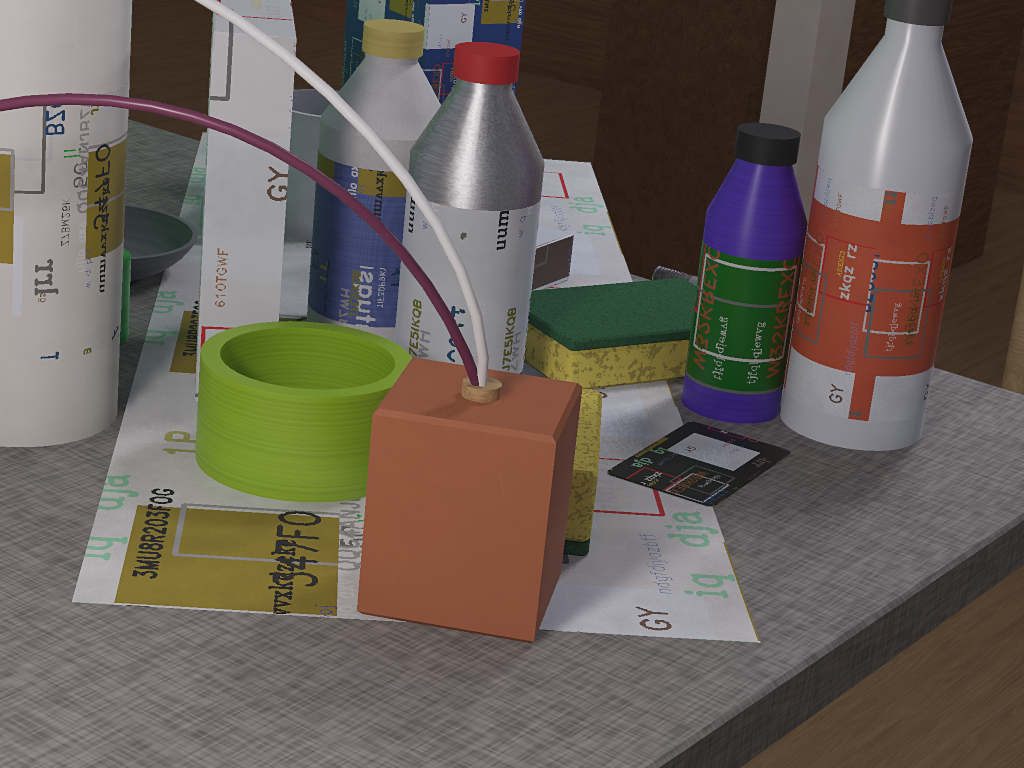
In terms of distance to the camera, which is greater: the card at [699, 463] or the point at [890, 746]? Answer: the point at [890, 746]
how far is it the bottle at [747, 282] to the card at [699, 463]
(in centimetres) Answer: 9.3 cm
Depth to the box at [245, 172], please. (in centimetres) Answer: 98.5 cm
How far away does the bottle at [747, 282] sit from the point where this was shot? (in centimetres) Answer: 104.0 cm
